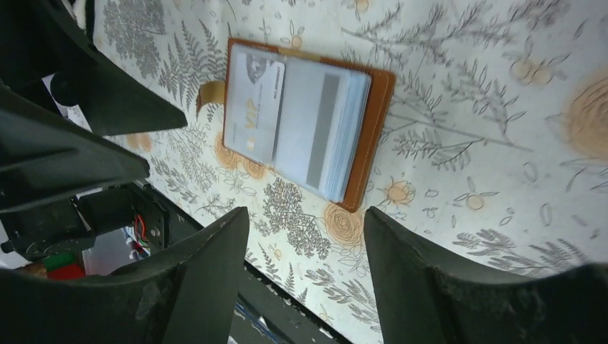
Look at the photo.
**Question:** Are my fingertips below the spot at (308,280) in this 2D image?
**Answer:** No.

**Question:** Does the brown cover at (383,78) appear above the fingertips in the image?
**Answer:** Yes.

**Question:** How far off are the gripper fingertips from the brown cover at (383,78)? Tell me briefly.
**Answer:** The fingertips are 0.107 m from the brown cover.

